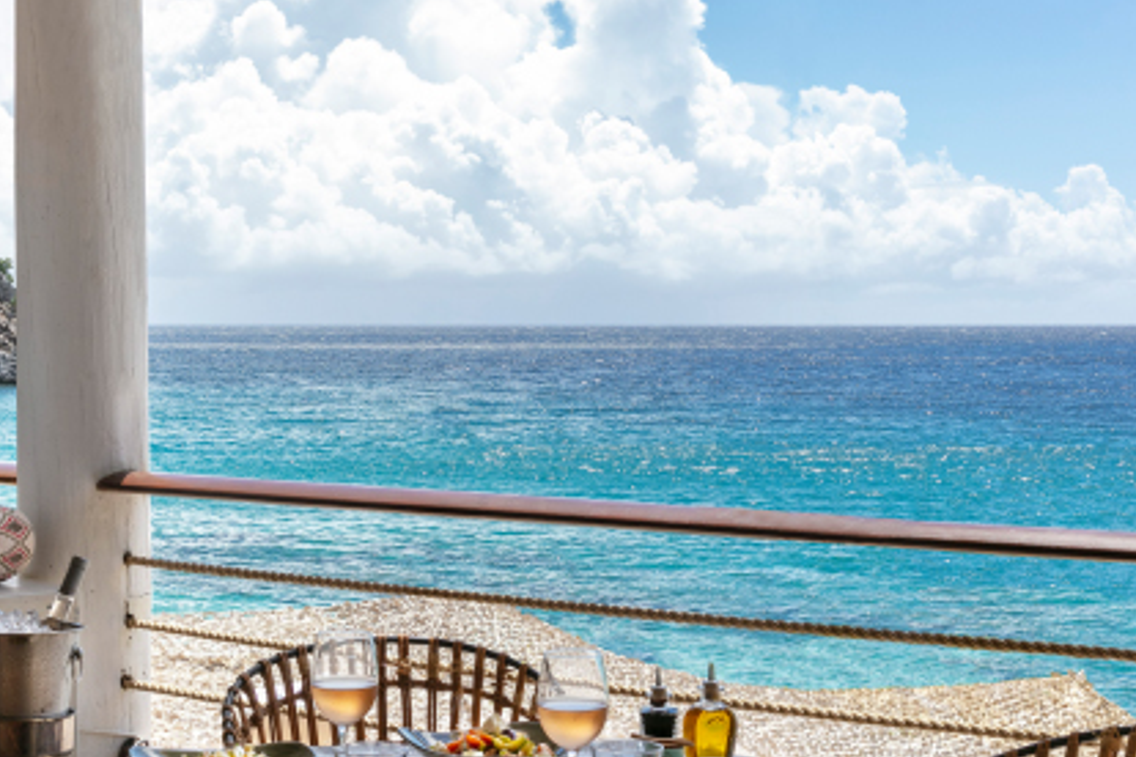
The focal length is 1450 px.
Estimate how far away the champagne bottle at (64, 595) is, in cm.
226.8
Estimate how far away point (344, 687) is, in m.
1.79
